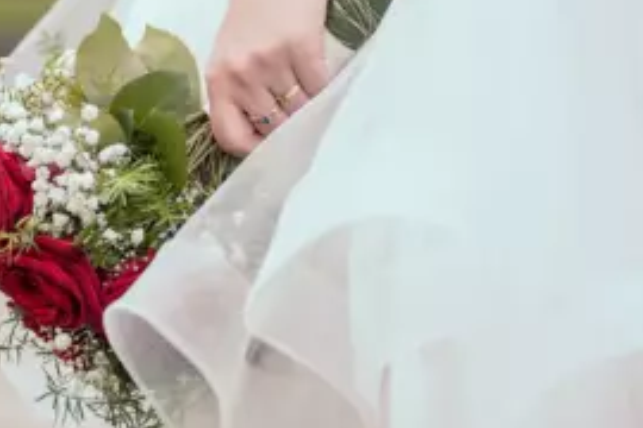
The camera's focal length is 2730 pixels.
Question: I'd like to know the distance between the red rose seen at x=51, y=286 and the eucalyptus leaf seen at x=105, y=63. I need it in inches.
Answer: About 6.5 in apart.

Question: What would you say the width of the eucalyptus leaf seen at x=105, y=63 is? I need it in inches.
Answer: That'd be about 1.8 in.

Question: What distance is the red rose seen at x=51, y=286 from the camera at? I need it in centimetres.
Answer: Roughly 172.8 cm.

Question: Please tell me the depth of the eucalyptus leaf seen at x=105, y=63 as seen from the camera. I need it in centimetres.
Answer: It's about 180.5 cm away.

